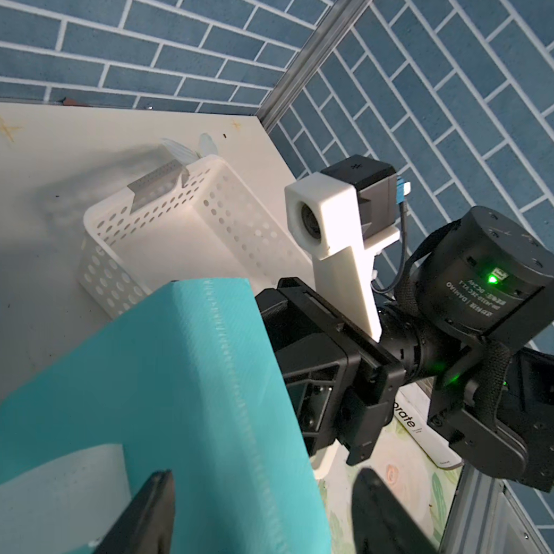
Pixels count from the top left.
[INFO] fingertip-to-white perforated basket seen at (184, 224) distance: 40.2 cm.
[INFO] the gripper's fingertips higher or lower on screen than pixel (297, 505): Higher.
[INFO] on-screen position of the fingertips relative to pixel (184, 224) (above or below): Below.
